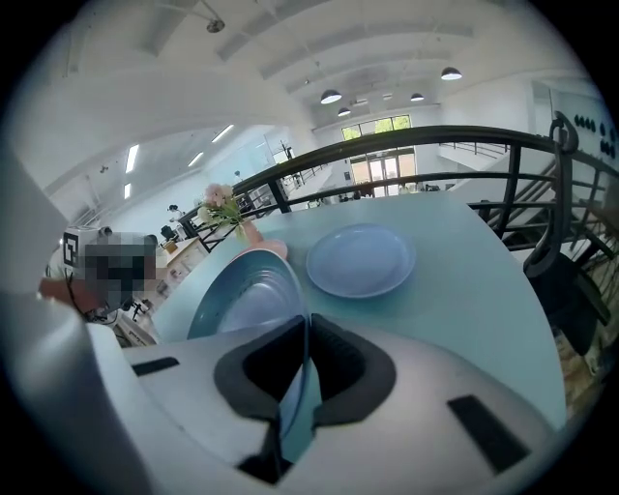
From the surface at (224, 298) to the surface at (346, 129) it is 302.7 in.
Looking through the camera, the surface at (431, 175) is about 21.9 in away.
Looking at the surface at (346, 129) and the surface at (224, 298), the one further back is the surface at (346, 129).
